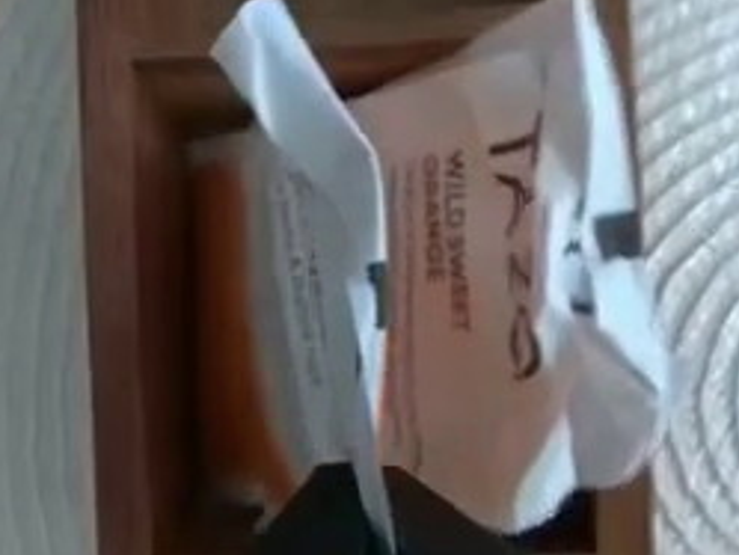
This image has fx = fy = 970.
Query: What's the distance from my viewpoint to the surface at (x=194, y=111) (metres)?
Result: 0.15
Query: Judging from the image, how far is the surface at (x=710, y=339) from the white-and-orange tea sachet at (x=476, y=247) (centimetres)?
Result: 7
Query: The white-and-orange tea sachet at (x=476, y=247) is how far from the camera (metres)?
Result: 0.13
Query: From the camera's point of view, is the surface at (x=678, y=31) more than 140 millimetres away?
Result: Yep.
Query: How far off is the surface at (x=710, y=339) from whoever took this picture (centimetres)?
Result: 18
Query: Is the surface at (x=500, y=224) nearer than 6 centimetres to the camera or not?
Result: Nope.
